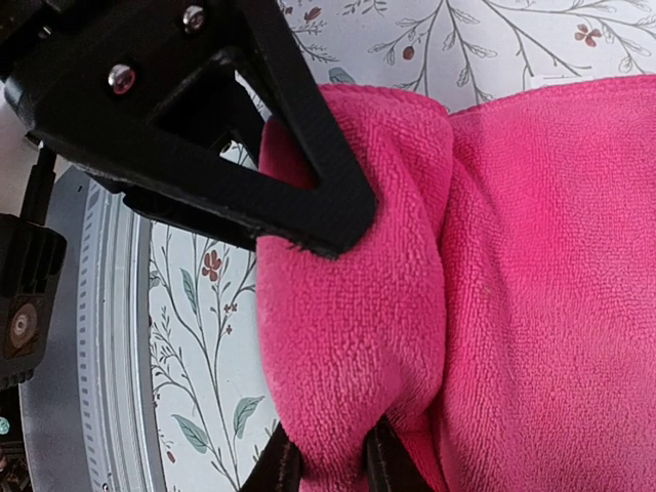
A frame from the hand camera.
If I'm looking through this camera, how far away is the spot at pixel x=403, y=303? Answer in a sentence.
As far as I can tell, the spot at pixel x=403, y=303 is 8.9 cm from the camera.

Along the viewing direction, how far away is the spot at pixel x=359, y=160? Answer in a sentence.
From the viewpoint of this photo, the spot at pixel x=359, y=160 is 9.0 cm away.

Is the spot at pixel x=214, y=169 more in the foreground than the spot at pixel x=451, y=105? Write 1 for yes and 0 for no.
1

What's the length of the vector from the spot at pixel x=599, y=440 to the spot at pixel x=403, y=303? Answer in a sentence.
The spot at pixel x=599, y=440 and the spot at pixel x=403, y=303 are 8.6 cm apart.

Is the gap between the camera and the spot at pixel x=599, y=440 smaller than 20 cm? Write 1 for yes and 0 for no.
1

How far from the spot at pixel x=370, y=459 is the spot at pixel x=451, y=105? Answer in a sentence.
The distance separating the spot at pixel x=451, y=105 and the spot at pixel x=370, y=459 is roughly 12.2 cm.

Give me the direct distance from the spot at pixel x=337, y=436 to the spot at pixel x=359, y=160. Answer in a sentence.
Going straight from the spot at pixel x=337, y=436 to the spot at pixel x=359, y=160 covers 7.1 cm.

